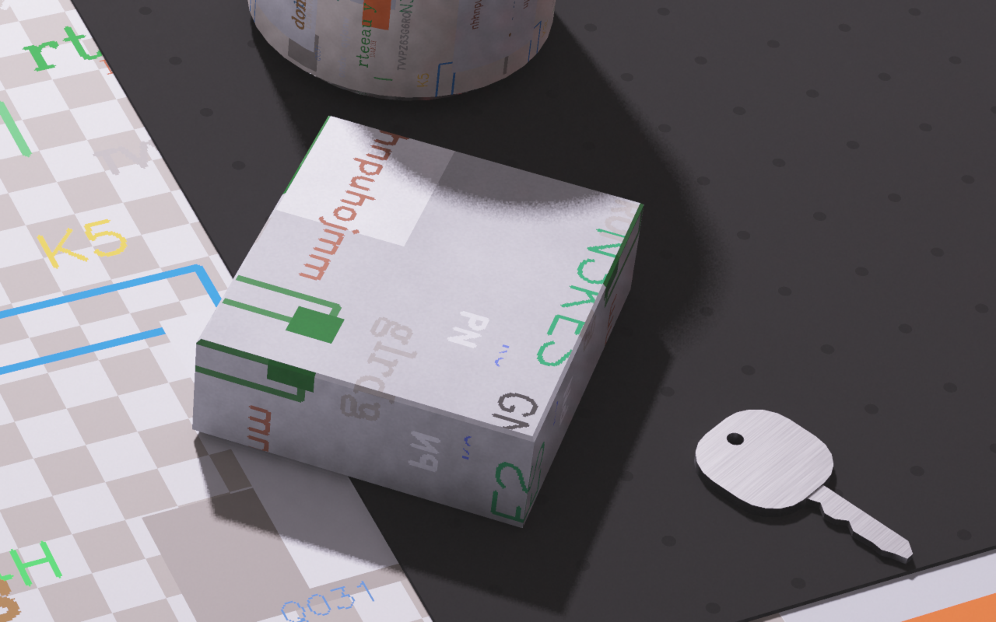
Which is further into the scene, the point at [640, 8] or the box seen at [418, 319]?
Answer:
The point at [640, 8]
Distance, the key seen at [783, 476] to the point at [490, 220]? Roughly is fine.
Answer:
9 cm
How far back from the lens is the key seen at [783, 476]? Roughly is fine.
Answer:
79 cm
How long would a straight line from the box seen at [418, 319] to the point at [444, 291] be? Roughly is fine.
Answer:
1 cm
